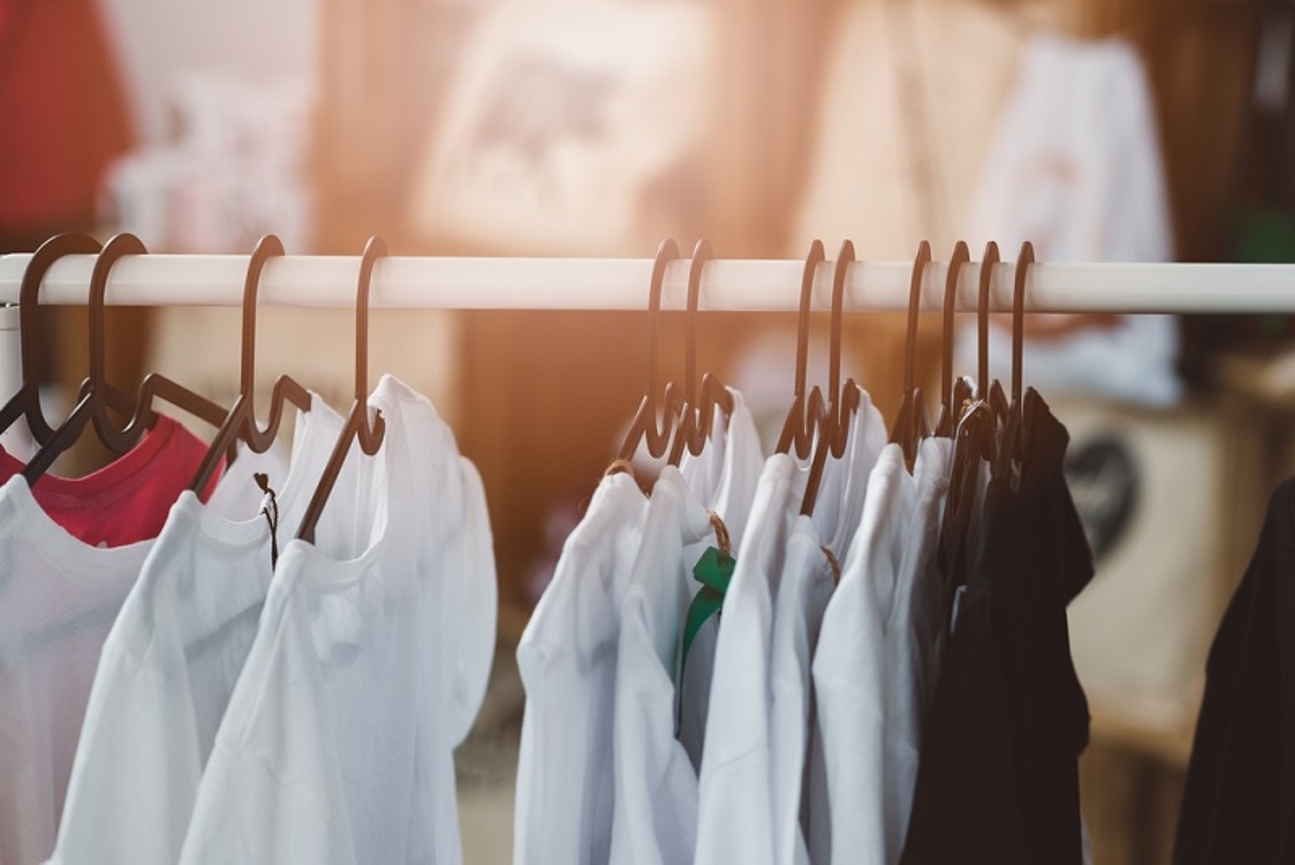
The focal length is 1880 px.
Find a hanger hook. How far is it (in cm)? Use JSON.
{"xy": [798, 399], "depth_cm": 98.6}
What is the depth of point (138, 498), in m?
1.077
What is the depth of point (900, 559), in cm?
96.9
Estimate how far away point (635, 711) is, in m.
0.916
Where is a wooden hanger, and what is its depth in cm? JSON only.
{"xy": [361, 397], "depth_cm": 99.7}
